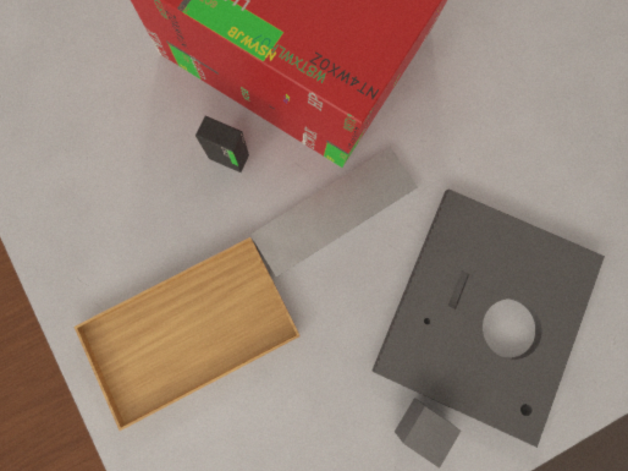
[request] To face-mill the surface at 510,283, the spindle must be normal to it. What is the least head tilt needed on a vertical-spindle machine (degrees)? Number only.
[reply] 0
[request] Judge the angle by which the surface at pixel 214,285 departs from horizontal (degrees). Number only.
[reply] 0
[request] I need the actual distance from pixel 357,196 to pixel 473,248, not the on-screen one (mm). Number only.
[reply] 85
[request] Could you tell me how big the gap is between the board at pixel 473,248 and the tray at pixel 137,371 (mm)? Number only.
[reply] 53
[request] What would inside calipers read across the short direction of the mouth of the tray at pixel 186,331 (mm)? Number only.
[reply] 70
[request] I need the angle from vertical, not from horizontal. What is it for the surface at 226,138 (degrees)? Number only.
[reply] 89
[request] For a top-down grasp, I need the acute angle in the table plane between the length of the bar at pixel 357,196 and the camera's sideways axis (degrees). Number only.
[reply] 33
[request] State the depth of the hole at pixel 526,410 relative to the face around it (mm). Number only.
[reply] 7
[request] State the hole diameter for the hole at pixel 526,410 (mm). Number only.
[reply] 8
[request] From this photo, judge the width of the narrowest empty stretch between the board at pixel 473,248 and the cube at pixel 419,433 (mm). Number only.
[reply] 4
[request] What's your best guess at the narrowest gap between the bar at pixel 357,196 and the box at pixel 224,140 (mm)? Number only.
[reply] 41
